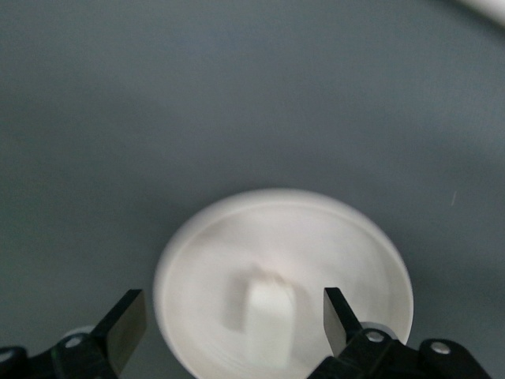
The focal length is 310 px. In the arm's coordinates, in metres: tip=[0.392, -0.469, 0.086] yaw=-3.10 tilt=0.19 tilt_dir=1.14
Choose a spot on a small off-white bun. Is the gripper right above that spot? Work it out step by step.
Small off-white bun: pixel (268, 322)
Where the gripper would land: (251, 240)
Error right in the image ~ 0.013 m
Error up in the image ~ -0.079 m
Image right, in the arm's axes = (cos(yaw), sin(yaw)) = (cos(-3.10), sin(-3.10)) = (-0.999, -0.042)
Image up, in the arm's axes = (-sin(yaw), cos(yaw)) = (0.042, -0.999)
Move = error right * image right + error up * image up = 0.013 * (-0.999, -0.042) + (-0.079) * (0.042, -0.999) = (-0.016, 0.078) m
New position = tip + move = (0.392, -0.469) + (-0.016, 0.078) = (0.376, -0.391) m
Distance to move = sqrt((-0.016)**2 + 0.078**2) = 0.080 m
Lined up (within 0.02 m)? 0.080 >= 0.02, so no
